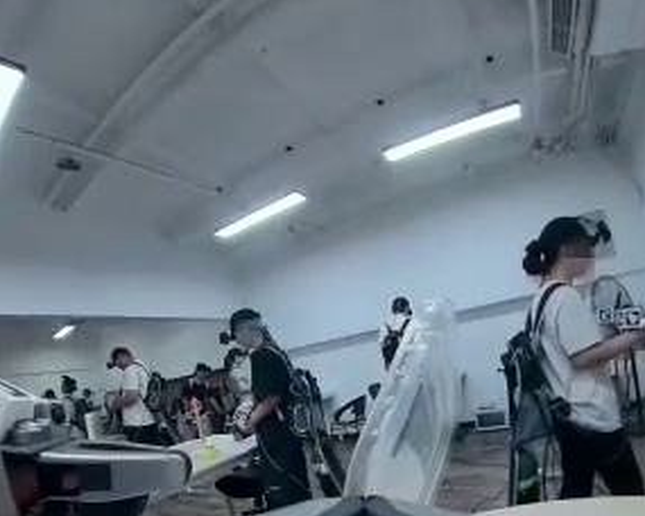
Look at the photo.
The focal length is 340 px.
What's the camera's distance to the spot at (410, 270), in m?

4.21m.

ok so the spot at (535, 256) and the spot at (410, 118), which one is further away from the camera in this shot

The spot at (410, 118).

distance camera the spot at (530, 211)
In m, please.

3.53m.

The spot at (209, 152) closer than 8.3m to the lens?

Yes.

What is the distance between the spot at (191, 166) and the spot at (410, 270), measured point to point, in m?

2.82m.

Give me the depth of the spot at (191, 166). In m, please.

3.75m.

